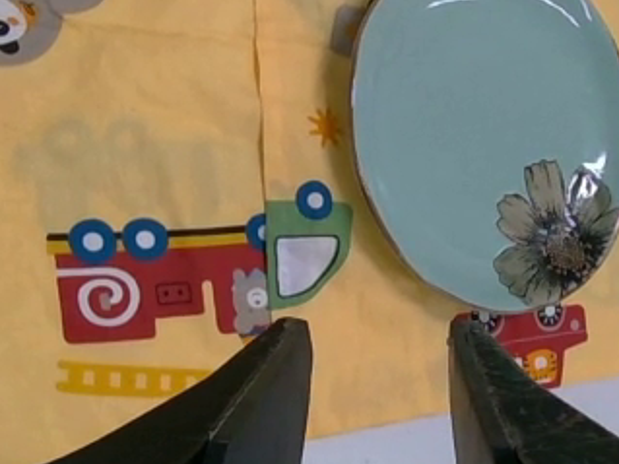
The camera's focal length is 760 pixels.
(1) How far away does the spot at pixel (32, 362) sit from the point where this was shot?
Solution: 0.311 m.
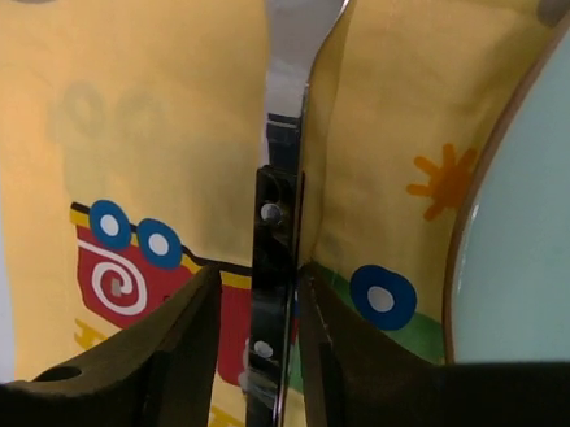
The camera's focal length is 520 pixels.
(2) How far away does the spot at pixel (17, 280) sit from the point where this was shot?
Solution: 0.212 m.
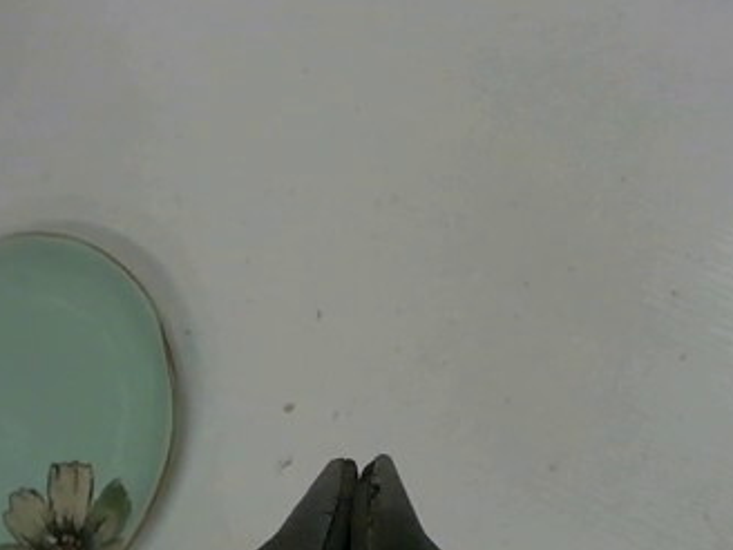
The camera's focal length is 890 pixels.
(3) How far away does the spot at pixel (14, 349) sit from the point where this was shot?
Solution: 0.480 m.
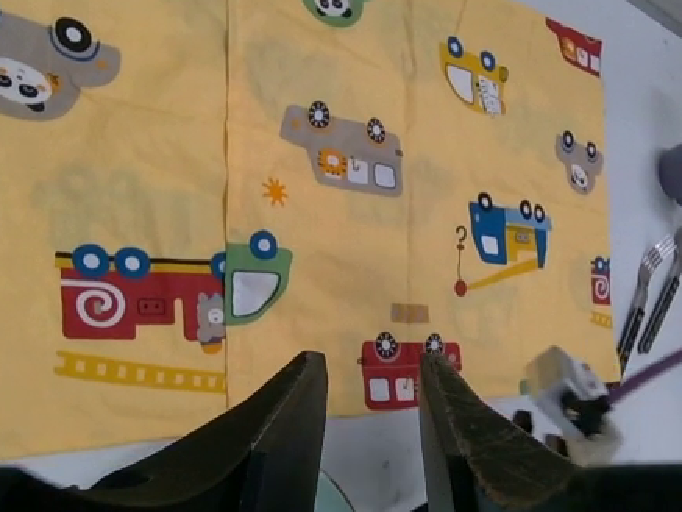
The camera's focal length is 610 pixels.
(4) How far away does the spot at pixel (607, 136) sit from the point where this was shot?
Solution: 0.648 m.
